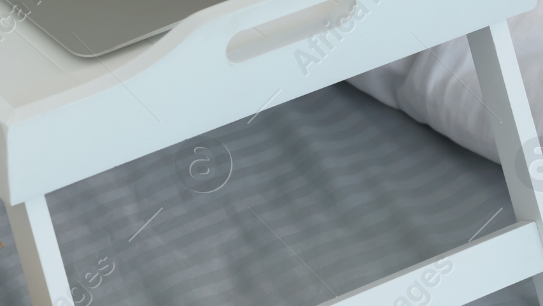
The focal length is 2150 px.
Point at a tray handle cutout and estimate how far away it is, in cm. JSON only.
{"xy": [288, 29], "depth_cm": 106.2}
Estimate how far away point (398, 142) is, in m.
1.304
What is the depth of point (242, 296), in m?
1.204
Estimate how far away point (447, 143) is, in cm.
129.9
